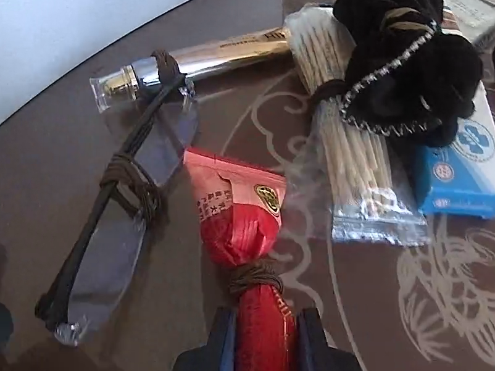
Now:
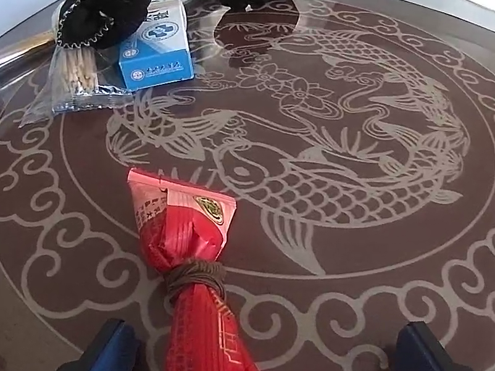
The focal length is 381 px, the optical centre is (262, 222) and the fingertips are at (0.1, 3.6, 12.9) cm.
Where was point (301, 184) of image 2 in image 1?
out of view
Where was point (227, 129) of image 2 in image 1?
out of view
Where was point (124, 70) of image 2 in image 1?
[431, 195]
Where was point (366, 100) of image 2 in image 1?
out of view
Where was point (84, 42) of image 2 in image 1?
[381, 128]
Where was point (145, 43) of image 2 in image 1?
[460, 161]
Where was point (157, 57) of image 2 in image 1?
[477, 195]
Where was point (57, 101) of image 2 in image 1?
[339, 216]
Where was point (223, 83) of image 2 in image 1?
out of view
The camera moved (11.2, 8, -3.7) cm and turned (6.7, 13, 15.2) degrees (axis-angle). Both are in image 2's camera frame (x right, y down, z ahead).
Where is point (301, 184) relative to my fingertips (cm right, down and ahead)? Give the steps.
In image 1: out of view, so can't triangulate
Estimated depth: about 16.7 cm
Right of the camera = (x - centre x) * depth / focal length = (301 - 262) * 16.7 / 381 = 1.7 cm
Down from the camera = (y - centre y) * depth / focal length = (184 - 222) * 16.7 / 381 = -1.7 cm
Offset = (right, down, depth) - fingertips = (1.7, -1.7, 16.7) - (0.1, 3.6, 12.9) = (1.6, -5.3, 3.8) cm
Between the fingers? no
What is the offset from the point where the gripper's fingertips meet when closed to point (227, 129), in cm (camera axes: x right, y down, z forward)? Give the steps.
In image 1: out of view, so can't triangulate
Estimated depth: about 18.8 cm
Right of the camera = (x - centre x) * depth / focal length = (227 - 262) * 18.8 / 381 = -1.7 cm
Down from the camera = (y - centre y) * depth / focal length = (129 - 222) * 18.8 / 381 = -4.6 cm
Offset = (right, down, depth) - fingertips = (-1.7, -4.6, 18.8) - (0.1, 3.6, 12.9) = (-1.8, -8.2, 5.9) cm
Between the fingers? no
